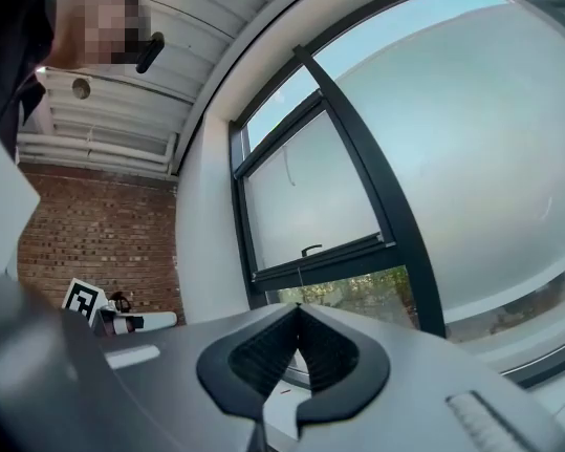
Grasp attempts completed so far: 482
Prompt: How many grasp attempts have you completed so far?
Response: I have completed 482 grasp attempts so far.

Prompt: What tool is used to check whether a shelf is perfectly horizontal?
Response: A spirit level.

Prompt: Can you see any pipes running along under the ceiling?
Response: Yes, white pipes.

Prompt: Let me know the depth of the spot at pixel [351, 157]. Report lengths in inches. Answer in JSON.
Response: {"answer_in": 21.4}

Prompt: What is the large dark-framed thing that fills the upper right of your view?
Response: A window.

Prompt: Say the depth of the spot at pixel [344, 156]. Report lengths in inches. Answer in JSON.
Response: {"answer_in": 25.2}

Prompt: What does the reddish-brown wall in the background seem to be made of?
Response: It seems to be made of bricks.

